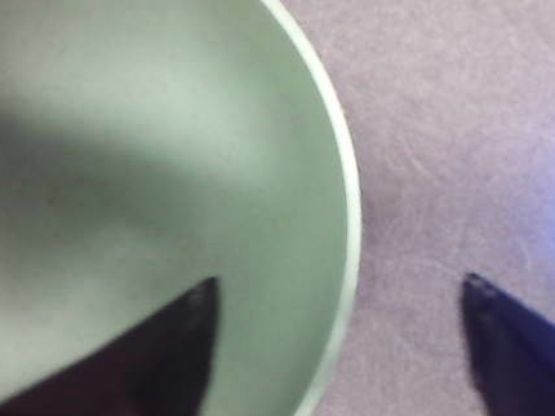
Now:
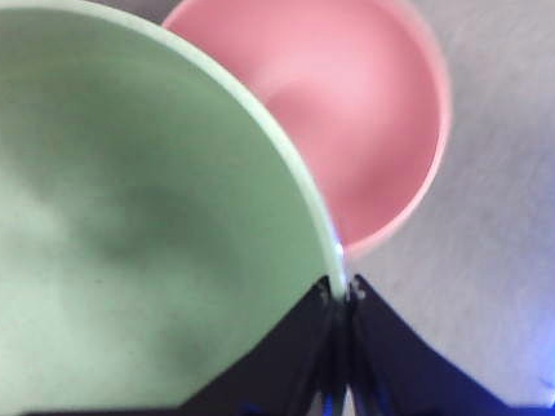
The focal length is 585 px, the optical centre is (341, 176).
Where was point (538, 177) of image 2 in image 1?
[470, 244]
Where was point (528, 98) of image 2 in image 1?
[438, 134]
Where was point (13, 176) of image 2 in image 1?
out of view
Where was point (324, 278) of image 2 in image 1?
on the gripper
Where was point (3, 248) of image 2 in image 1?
out of view
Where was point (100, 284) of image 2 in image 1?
out of view
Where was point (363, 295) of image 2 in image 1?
on the gripper
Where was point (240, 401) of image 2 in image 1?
on the gripper
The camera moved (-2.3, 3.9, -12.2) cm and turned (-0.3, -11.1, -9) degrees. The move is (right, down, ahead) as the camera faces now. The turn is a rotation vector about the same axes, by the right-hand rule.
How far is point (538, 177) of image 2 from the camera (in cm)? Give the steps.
Same point in image 1: (470, 244)
Lens distortion: small
With the camera's turn undone = (470, 244) rotated by (0.3, 11.1, 9) degrees = (582, 275)
Shift in y = 275 − 177 = 98 px
Pixels from centre = 275 − 176 = 99 px
Depth = (focal length × move down − pixels from centre × move ahead) / shift = (585 × 3.9 − 99 × (-12.2)) / 98 = (2281.5 − (-1207.8)) / 98 = 3489.3 / 98 = 35.6 cm
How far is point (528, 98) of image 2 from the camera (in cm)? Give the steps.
Same point in image 1: (438, 134)
Lens distortion: small
With the camera's turn undone = (438, 134) rotated by (0.3, 11.1, 9) degrees = (566, 154)
Shift in y = 154 − 98 = 56 px
Pixels from centre = 154 − 176 = -22 px
Depth = (focal length × move down − pixels from centre × move ahead) / shift = (585 × 3.9 − (-22) × (-12.2)) / 56 = (2281.5 − 268.4) / 56 = 2013.1 / 56 = 35.9 cm
